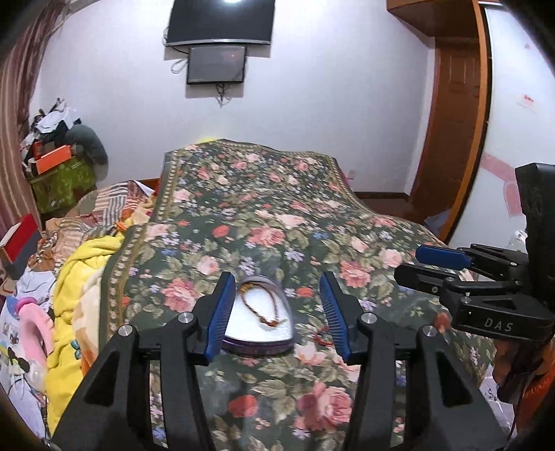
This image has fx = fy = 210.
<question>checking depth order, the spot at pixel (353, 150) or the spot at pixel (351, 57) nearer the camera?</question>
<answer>The spot at pixel (351, 57), by the look of it.</answer>
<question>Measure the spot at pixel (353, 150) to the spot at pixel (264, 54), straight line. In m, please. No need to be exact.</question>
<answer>The distance is about 1.1 m.</answer>
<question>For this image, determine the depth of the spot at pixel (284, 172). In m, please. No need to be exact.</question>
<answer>0.8 m or so.</answer>
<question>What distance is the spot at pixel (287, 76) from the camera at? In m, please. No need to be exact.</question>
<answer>Maybe 1.3 m.</answer>
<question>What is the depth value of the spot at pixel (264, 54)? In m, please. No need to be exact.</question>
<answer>It's about 1.2 m away.</answer>
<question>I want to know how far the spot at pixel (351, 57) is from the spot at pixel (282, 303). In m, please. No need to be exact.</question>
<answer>Straight line: 1.9 m.</answer>
